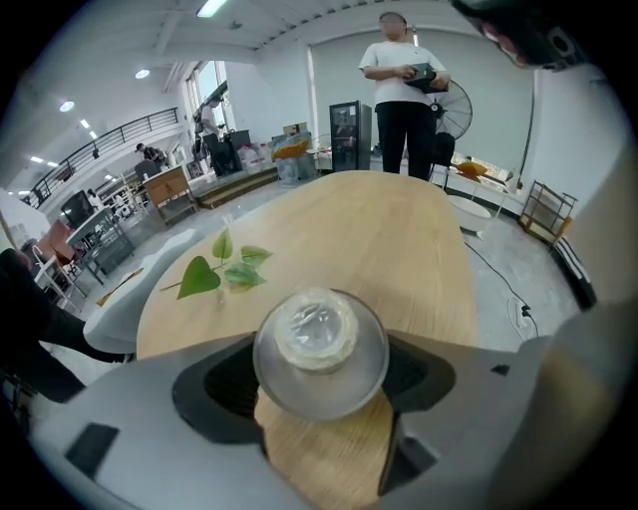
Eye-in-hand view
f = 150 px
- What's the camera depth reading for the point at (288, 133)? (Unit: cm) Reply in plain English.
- Roughly 214 cm.
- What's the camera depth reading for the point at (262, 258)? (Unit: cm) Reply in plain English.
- Roughly 23 cm.
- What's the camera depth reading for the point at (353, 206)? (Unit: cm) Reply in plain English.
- Roughly 36 cm.
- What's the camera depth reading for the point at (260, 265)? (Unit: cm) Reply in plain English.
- Roughly 22 cm.
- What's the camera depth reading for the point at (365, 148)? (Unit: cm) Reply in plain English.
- Roughly 170 cm.
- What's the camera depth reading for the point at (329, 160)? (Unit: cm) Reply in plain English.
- Roughly 261 cm.
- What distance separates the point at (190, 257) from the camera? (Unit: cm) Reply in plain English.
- Roughly 26 cm.
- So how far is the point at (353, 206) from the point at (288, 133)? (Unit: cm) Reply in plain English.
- Just about 271 cm.
